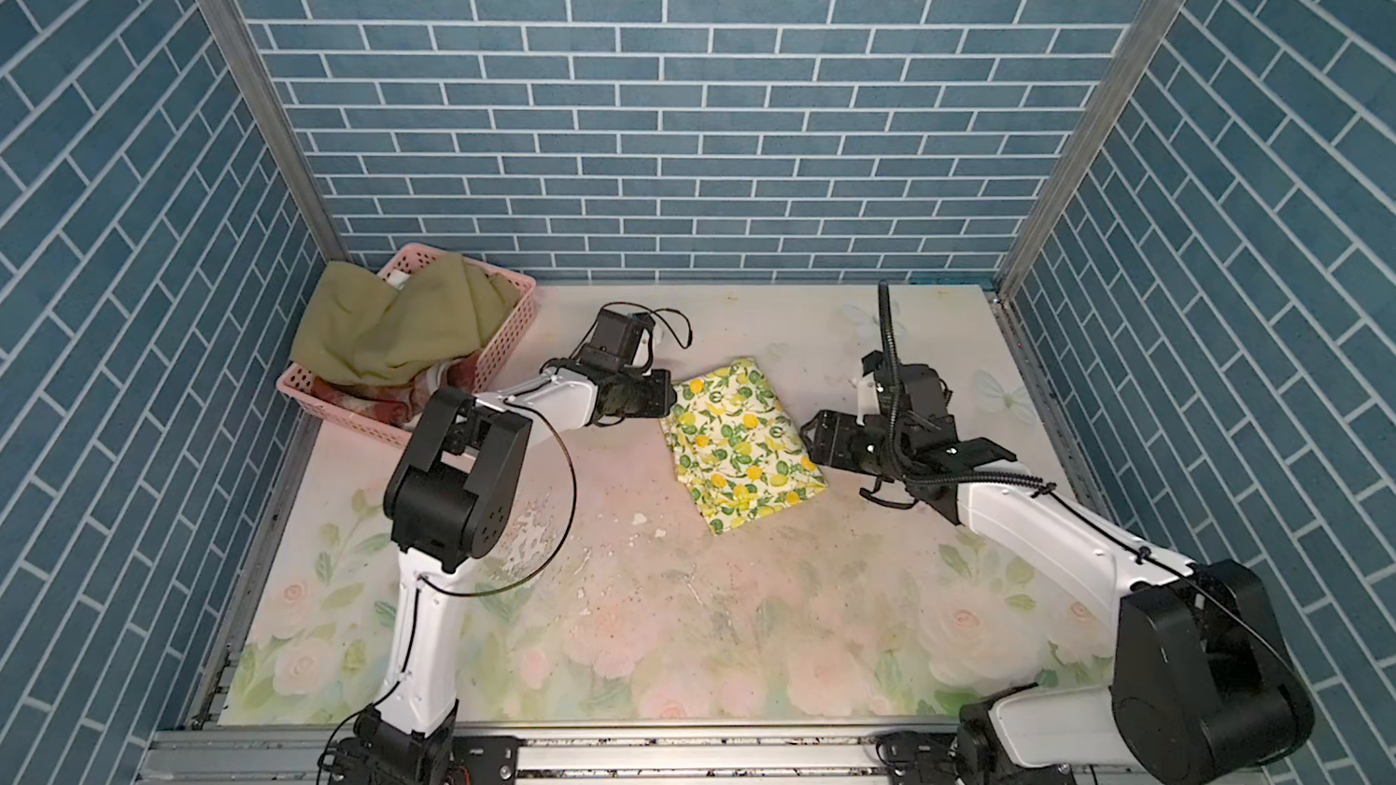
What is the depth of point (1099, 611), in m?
0.49
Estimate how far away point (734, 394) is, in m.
1.04
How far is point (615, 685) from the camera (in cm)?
81.4
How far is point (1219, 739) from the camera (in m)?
0.43
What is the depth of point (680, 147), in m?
1.06
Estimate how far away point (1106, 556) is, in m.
0.49
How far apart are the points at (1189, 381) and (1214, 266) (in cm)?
14.4
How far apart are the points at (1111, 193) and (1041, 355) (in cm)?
30.1
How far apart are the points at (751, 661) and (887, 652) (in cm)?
16.7
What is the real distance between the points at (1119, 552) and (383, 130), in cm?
103.7
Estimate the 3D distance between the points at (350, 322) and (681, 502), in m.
0.59
